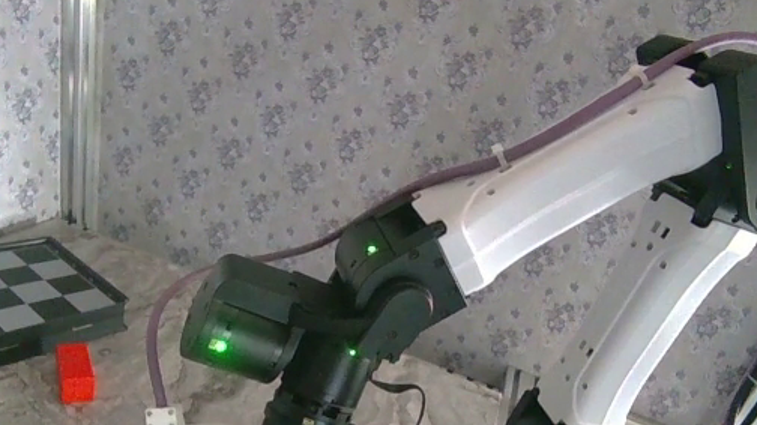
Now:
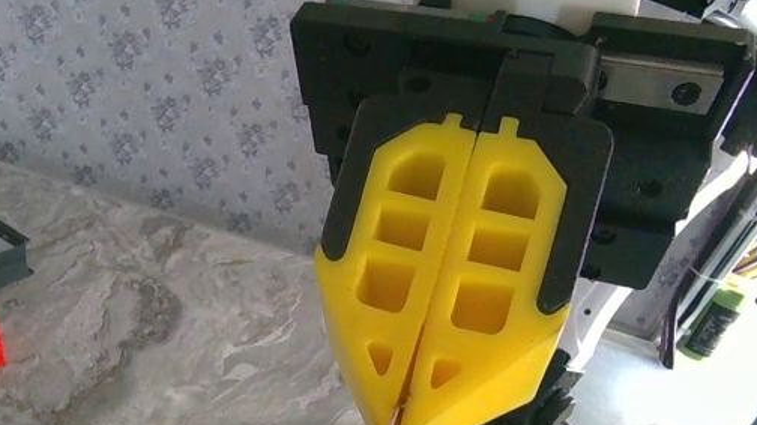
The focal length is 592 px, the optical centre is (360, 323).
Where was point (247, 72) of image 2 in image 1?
[330, 175]
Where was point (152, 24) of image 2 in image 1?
[254, 133]
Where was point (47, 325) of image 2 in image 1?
[132, 372]
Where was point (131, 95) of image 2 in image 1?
[229, 190]
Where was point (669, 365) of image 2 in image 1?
out of view
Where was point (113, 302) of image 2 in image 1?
hidden
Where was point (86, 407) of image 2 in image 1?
out of view
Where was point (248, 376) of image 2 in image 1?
out of view
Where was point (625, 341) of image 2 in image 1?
out of view
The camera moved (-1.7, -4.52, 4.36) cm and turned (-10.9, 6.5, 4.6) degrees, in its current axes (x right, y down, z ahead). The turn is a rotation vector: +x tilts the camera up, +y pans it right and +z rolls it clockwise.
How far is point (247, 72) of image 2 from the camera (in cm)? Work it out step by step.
Same point in image 1: (330, 175)
Lens distortion: small
With the camera's turn undone = (330, 175) rotated by (10.9, -6.5, -4.6) degrees = (240, 51)
Parallax in y = 51 - 72 = -21 px
Pixels from centre = 51 - 323 = -272 px
Depth = (focal length · move down - pixels from centre · move ahead) / parallax = (592 · (-4.52) - (-272) · 4.36) / (-21) = (-2675.84 - (-1185.92)) / (-21) = -1489.92 / (-21) = 70.9 cm
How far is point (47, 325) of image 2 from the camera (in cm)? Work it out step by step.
Same point in image 1: (132, 372)
Lens distortion: small
With the camera's turn undone = (132, 372) rotated by (10.9, -6.5, -4.6) degrees = (51, 281)
Parallax in y = 281 - 325 = -44 px
Pixels from centre = 281 - 323 = -42 px
Depth = (focal length · move down - pixels from centre · move ahead) / parallax = (592 · (-4.52) - (-42) · 4.36) / (-44) = (-2675.84 - (-183.12)) / (-44) = -2492.72 / (-44) = 56.7 cm
